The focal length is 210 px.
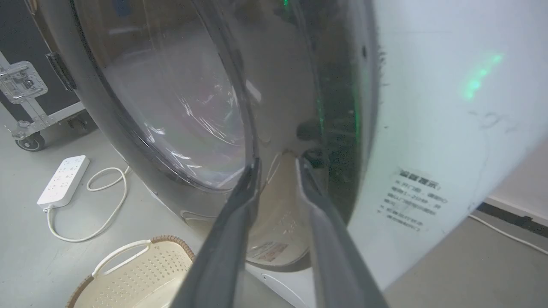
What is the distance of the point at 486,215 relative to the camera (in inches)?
24.42

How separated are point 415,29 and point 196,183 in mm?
306

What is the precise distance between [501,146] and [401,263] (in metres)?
0.125

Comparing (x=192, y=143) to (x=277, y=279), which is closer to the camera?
(x=192, y=143)

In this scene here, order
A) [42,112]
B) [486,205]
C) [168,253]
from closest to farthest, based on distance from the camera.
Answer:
[168,253] < [486,205] < [42,112]

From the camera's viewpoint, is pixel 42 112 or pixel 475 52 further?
pixel 42 112

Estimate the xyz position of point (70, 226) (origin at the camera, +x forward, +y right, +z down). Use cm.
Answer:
(63.5, -64.5, 23.6)

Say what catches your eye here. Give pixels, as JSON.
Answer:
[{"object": "black ring", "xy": [338, 128]}]

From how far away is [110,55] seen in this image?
0.291m

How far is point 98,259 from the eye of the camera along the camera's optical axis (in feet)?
1.829

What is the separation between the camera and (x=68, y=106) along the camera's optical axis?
2.855 feet

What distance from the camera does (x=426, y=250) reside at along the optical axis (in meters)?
0.146

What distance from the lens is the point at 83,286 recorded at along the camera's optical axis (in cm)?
37.1

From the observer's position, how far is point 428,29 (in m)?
0.082

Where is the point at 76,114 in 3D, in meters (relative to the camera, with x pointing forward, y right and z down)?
(0.925, -0.900, -0.172)

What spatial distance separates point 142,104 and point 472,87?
0.394 metres

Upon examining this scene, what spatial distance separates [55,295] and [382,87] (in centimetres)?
82.2

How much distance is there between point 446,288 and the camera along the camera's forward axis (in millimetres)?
491
